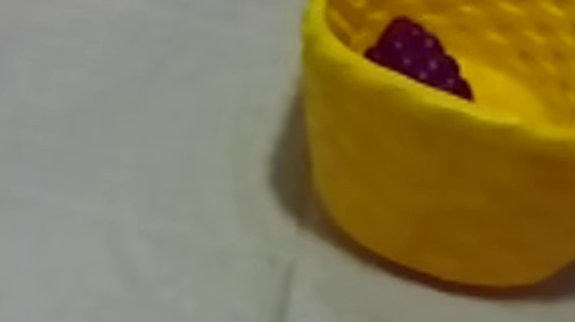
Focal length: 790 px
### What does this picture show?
A yellow basket with a purple, bumpy object inside it sits on a pale surface.

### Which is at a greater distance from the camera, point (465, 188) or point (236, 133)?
point (236, 133)

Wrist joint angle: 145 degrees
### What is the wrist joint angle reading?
145 degrees

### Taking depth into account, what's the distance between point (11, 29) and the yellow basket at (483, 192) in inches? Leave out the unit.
11.6

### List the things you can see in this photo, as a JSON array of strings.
["yellow basket", "purple bumpy object", "pale surface"]

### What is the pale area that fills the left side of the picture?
It is a plain whitish-grey surface.

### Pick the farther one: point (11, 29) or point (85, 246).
point (11, 29)

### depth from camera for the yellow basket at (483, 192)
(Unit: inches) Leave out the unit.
11.7

